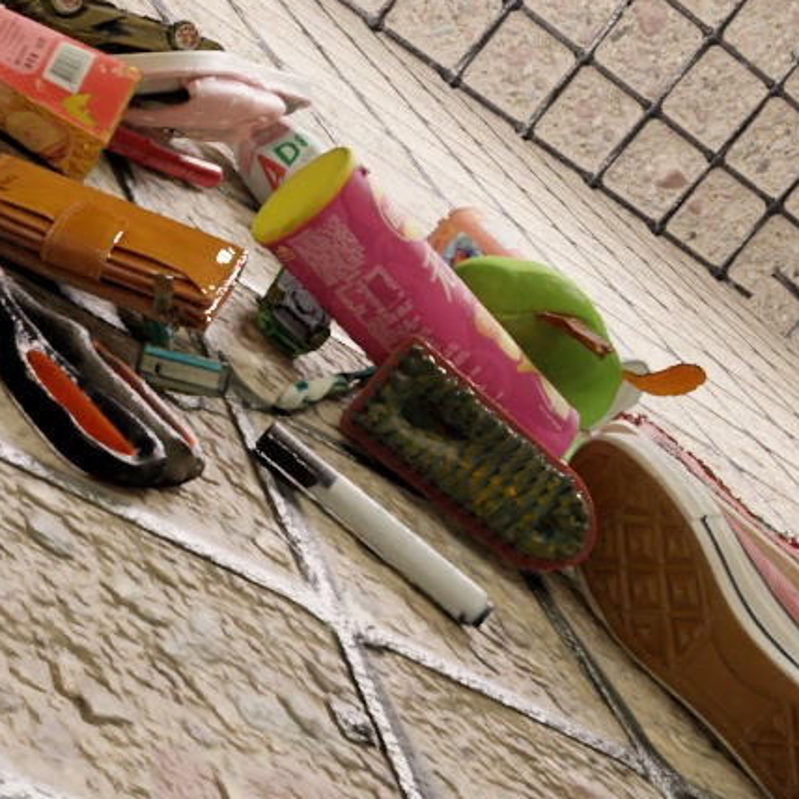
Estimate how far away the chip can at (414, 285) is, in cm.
95.2
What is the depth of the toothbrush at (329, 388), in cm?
93.0
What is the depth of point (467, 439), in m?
0.869
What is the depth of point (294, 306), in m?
0.960
